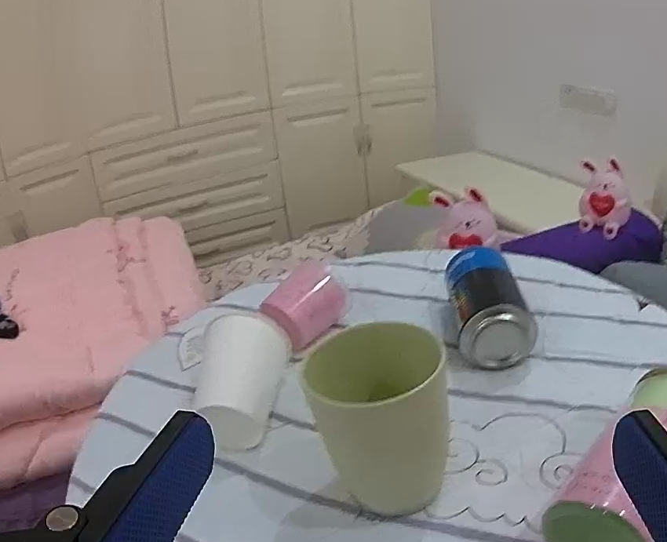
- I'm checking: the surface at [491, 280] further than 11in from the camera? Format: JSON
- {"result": true}
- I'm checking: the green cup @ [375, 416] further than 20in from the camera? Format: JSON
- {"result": false}
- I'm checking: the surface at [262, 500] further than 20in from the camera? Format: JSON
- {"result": false}
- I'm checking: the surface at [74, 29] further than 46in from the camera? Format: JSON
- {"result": true}
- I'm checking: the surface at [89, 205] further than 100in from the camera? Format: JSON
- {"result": false}
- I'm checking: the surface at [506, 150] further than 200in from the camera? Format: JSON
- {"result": false}
